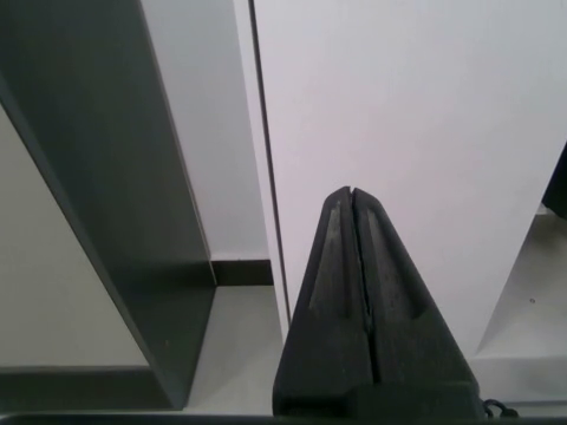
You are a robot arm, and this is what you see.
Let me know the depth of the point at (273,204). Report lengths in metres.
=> Somewhere near 0.404 m.
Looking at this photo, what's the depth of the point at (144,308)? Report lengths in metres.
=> Depth: 0.576 m.
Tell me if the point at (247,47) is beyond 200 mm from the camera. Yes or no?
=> yes
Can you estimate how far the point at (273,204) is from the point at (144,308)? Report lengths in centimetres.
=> My estimate is 29.1 cm.
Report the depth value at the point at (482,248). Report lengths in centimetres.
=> Approximately 42.0 cm.
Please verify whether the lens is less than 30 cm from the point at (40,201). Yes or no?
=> no
